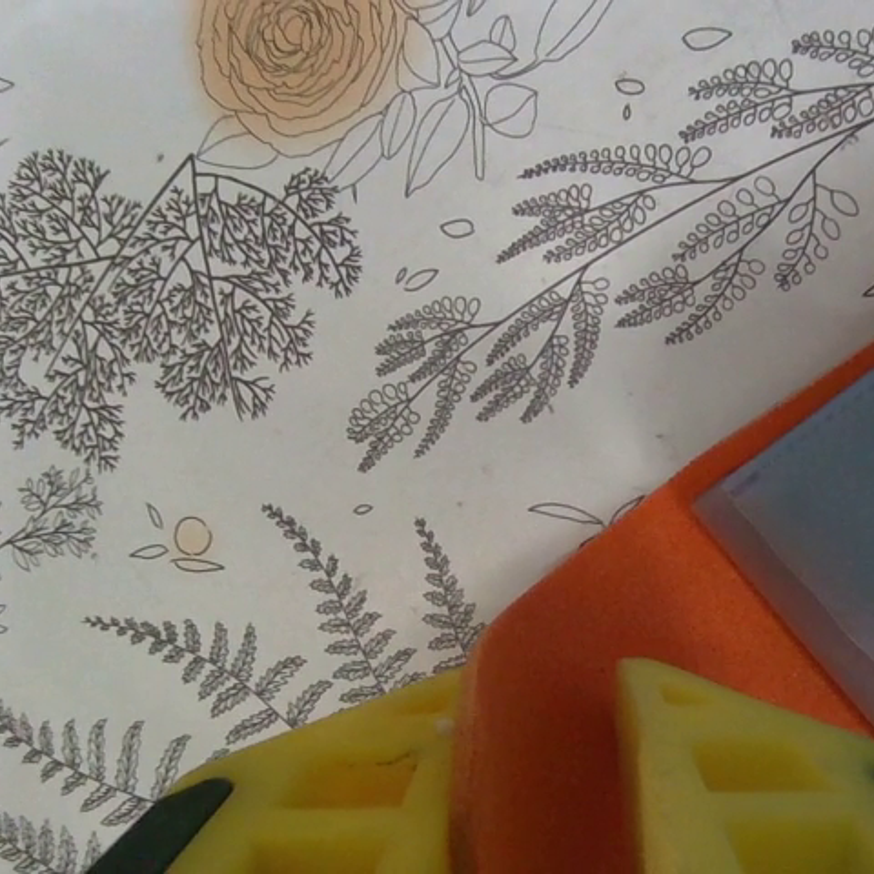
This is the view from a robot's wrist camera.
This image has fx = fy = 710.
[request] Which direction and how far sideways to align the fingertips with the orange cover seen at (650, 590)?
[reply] The lateral offset of the orange cover from the gripper fingertips is 1.4 cm to the right.
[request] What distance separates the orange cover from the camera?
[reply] From the viewpoint of this photo, the orange cover is 10.5 cm away.
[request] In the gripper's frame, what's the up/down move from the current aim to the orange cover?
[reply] In the end effector frame, the vertical misalignment between the approach axis and the orange cover is 0.6 cm up.
